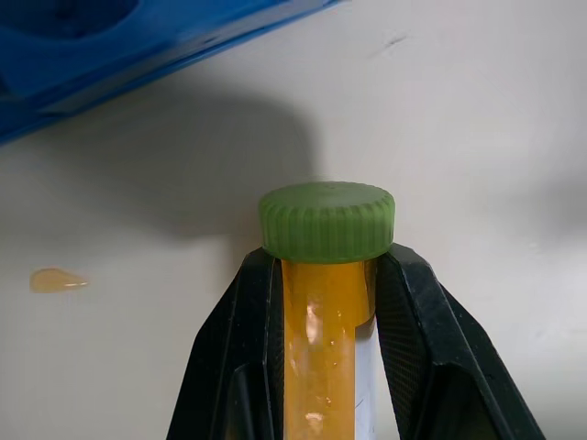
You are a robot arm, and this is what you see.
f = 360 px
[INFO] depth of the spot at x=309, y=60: 99 mm
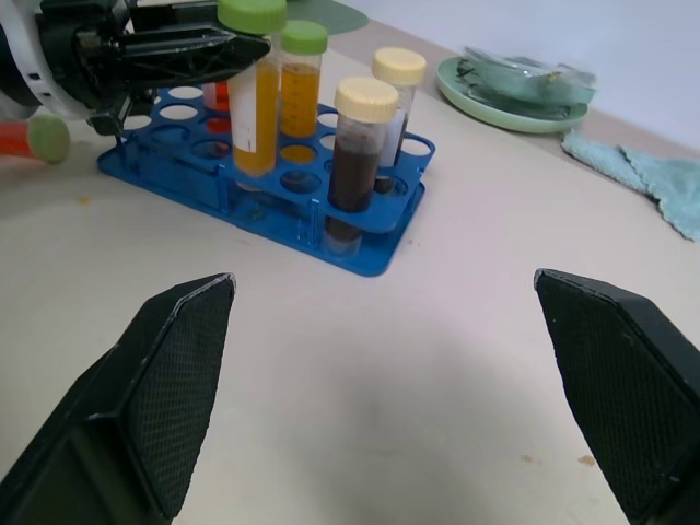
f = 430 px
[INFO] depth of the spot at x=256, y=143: 266 mm
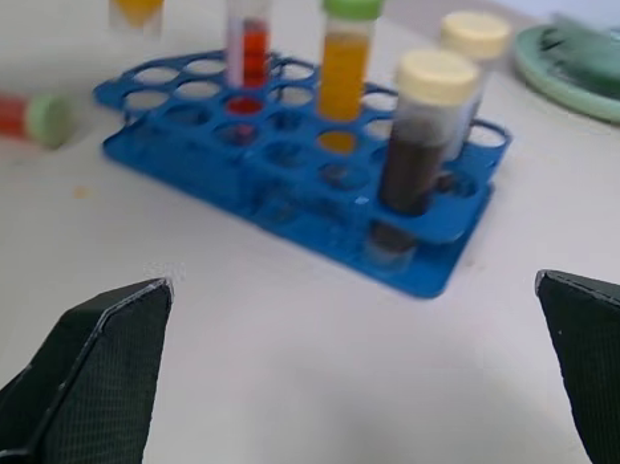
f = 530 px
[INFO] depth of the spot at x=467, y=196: 286 mm
